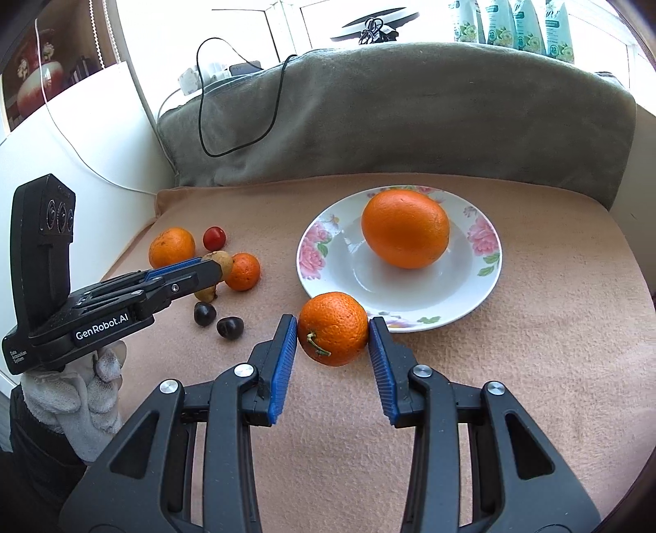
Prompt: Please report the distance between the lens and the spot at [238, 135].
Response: approximately 33.9 centimetres

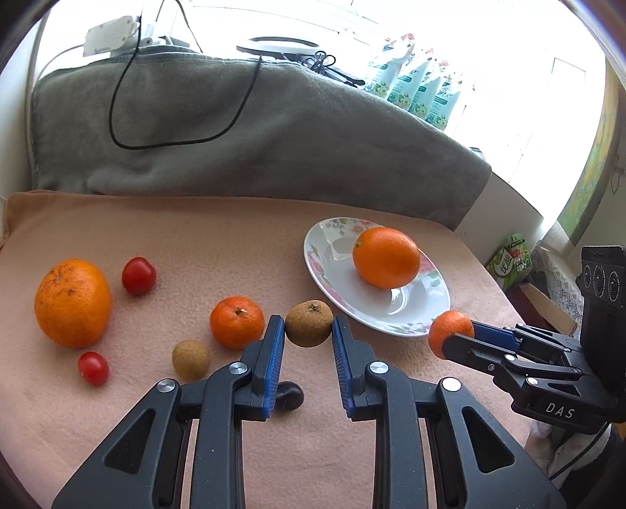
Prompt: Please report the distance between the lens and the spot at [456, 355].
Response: approximately 12.8 centimetres

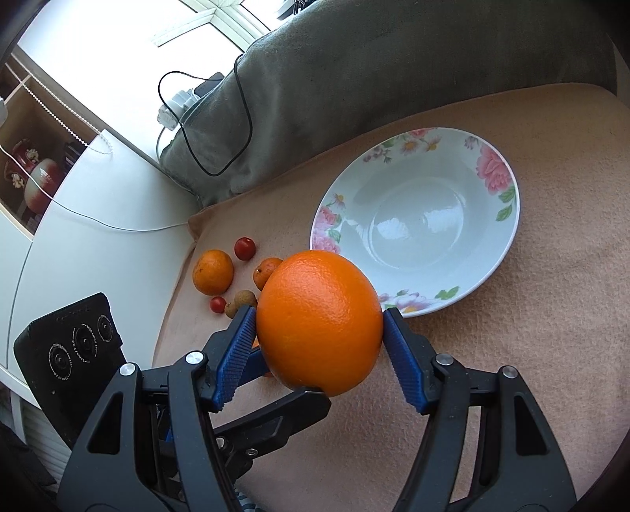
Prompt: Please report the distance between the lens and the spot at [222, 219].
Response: approximately 49.3 centimetres

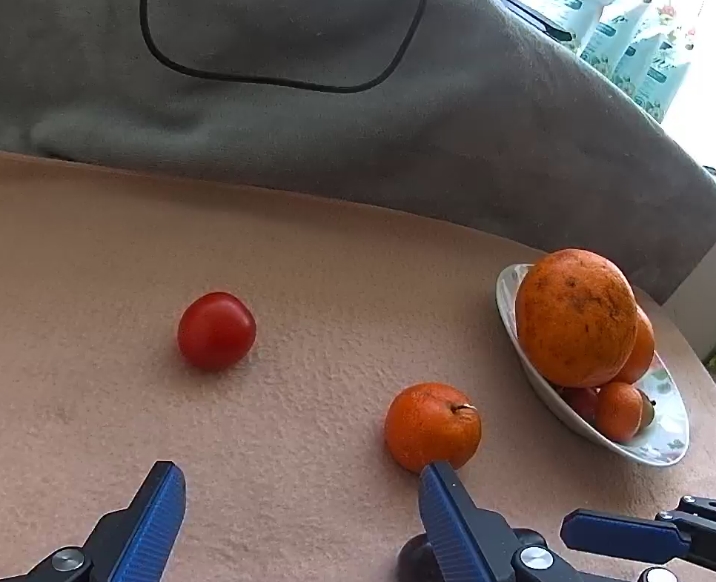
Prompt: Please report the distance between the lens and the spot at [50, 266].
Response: approximately 18.5 centimetres

